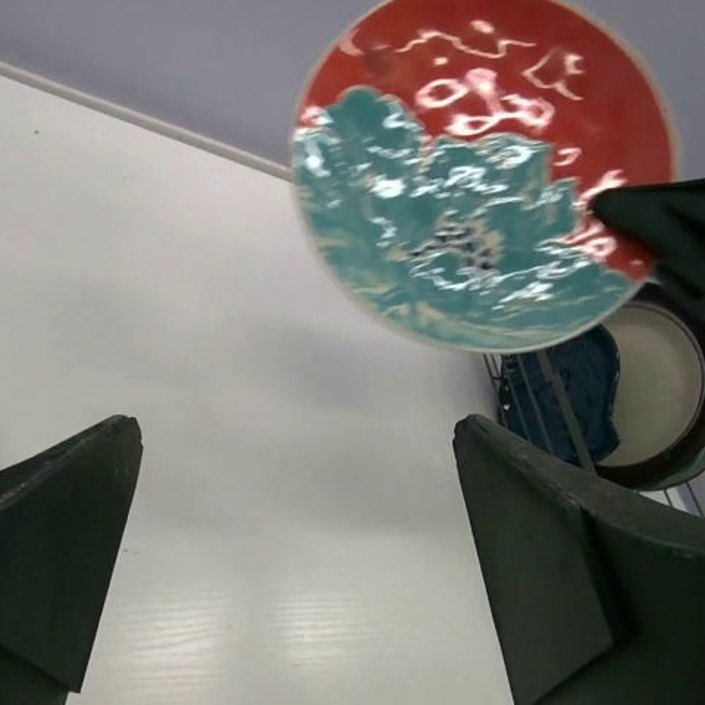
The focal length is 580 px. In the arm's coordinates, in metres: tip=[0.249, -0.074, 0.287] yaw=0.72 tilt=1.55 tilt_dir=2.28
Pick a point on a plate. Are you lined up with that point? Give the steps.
Plate: pixel (460, 131)
Where the gripper would land if lowered straight down: (85, 638)
Gap right in the image ≈ 0.097 m
Gap up in the image ≈ 0.221 m
Image right, in the arm's axes = (cos(yaw), sin(yaw)) = (cos(0.72), sin(0.72)) = (0.752, 0.659)
Image up, in the arm's axes = (-sin(yaw), cos(yaw)) = (-0.659, 0.752)
Move = gap right × image right + gap up × image up = 0.097 × (0.752, 0.659) + 0.221 × (-0.659, 0.752) = (-0.073, 0.230) m
New position = tip + move = (0.249, -0.074) + (-0.073, 0.230) = (0.176, 0.156) m
Distance to move = √((-0.073)² + 0.230²) = 0.241 m
Lined up (within 0.02 m)? 0.241 ≥ 0.02, so no
